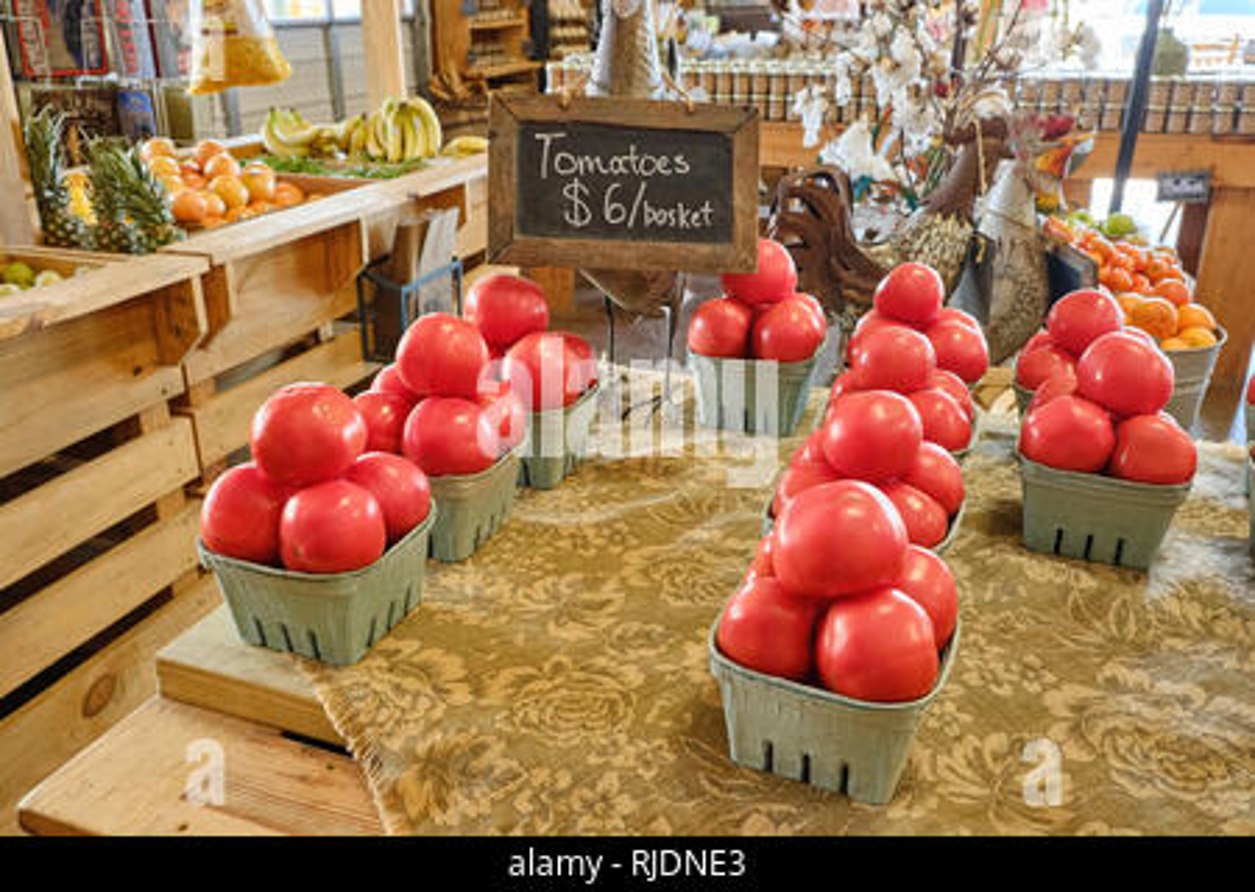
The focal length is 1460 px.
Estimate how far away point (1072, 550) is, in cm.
112.9
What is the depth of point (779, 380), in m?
1.300
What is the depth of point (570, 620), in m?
1.067
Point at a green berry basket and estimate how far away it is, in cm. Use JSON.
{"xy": [821, 728], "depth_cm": 90.1}
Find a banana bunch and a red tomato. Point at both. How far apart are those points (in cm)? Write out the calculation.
Banana bunch: pixel (402, 132), depth: about 243.0 cm
Red tomato: pixel (838, 542), depth: about 89.4 cm
Offset in the image plane: about 76.7 cm
Depth offset = 243.0 - 89.4 = 153.6 cm
Straight-line distance = sqrt(offset in the image plane^2 + depth offset^2) = sqrt(76.7^2 + 153.6^2) = 171.7 cm
